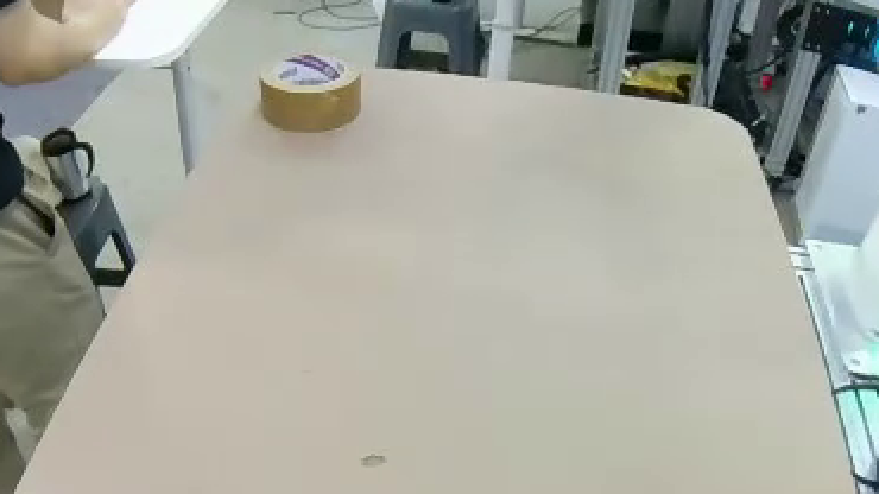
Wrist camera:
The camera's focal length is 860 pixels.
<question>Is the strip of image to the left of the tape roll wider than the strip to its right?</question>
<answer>no</answer>
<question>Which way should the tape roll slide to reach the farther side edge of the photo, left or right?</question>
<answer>right</answer>
